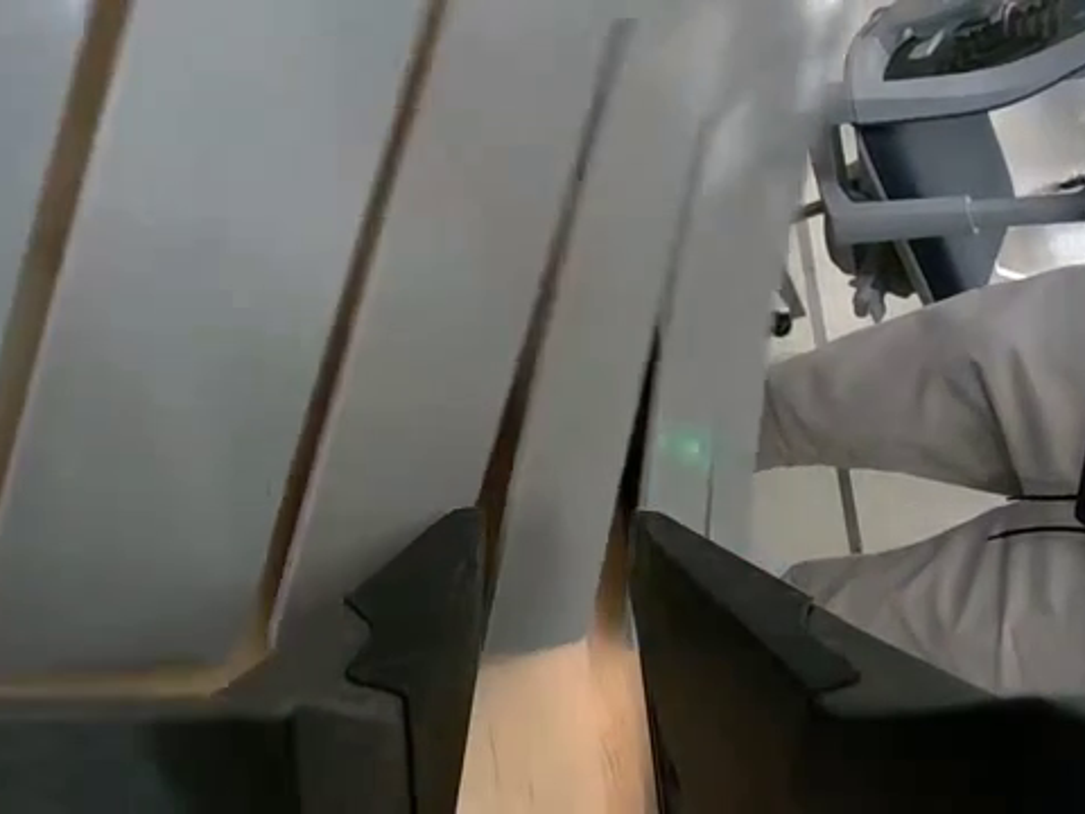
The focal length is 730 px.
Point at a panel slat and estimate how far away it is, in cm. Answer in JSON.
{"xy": [258, 80], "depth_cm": 9.6}
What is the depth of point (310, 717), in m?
0.036
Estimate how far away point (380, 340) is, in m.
0.105
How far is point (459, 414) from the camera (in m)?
0.113
